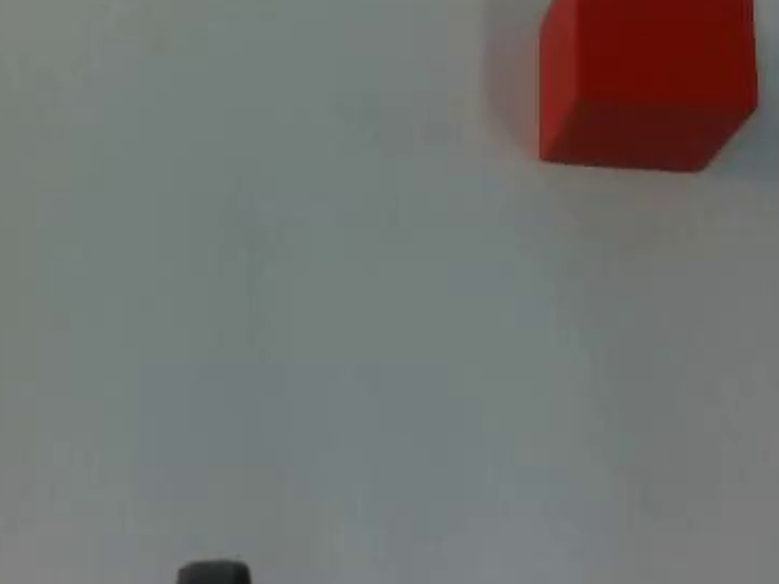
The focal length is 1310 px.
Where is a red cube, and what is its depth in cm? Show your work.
Location: (649, 31)
Endpoints: (539, 53), (755, 64)
Size in the image = sqrt((755 - 539)^2 + (64 - 53)^2) = 216 px
Actual size: about 6.4 cm
Depth = focal length * actual size / size in the image = 1310 * 6.4 / 216 = 38.8 cm
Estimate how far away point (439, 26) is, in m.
0.407
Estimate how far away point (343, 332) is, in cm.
37.5
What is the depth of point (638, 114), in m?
0.356
